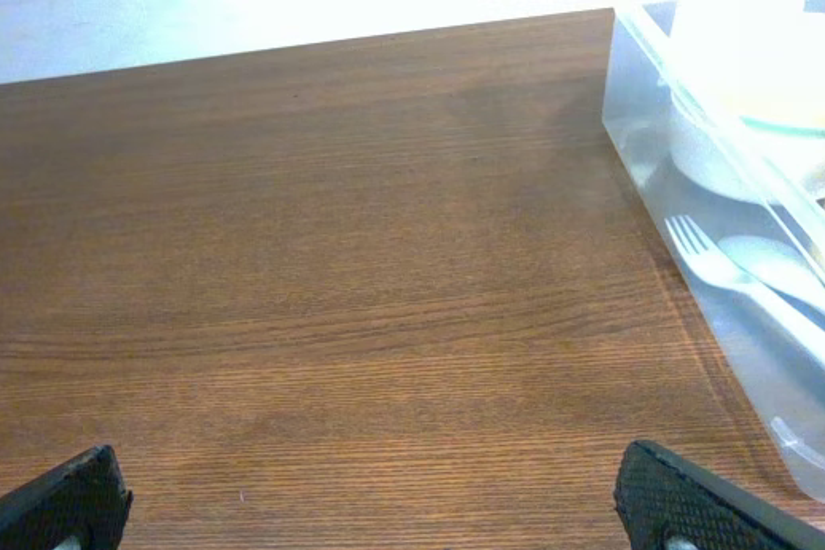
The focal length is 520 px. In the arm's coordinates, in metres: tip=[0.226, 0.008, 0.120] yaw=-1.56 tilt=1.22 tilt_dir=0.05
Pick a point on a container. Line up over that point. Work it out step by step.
Container: at (806, 357)
Where the gripper would land: below the image
Offset right in the image ≈ 0.152 m
Offset up in the image ≈ 0.071 m
Image right, in the arm's axes = (cos(yaw), sin(yaw)) = (cos(-1.56), sin(-1.56)) = (0.011, -1.000)
Image up, in the arm's axes = (-sin(yaw), cos(yaw)) = (1.000, 0.011)
Move = offset right × image right + offset up × image up = 0.152 × (0.011, -1.000) + 0.071 × (1.000, 0.011) = (0.073, -0.151) m
Target = tip + move = (0.226, 0.008) + (0.073, -0.151) = (0.299, -0.143) m
Length of the move = √(0.073² + (-0.151)²) = 0.168 m
Lined up before moving (within 0.02 m)? 0.168 ≥ 0.02, so no
